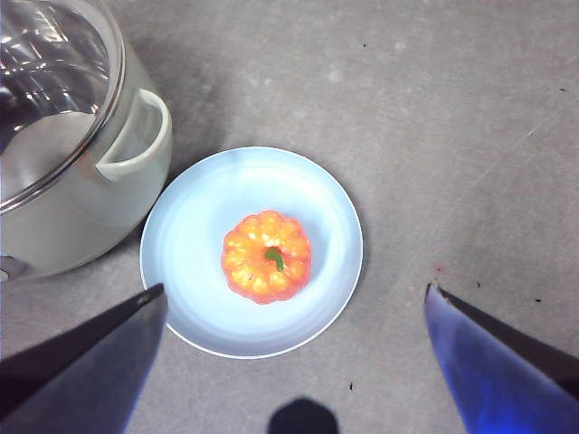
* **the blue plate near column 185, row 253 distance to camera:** 15.3 in
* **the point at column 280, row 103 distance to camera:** 17.9 in
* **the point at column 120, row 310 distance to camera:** 4.1 in
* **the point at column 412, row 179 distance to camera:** 16.5 in
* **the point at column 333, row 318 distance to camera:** 13.5 in
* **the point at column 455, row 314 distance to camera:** 4.3 in
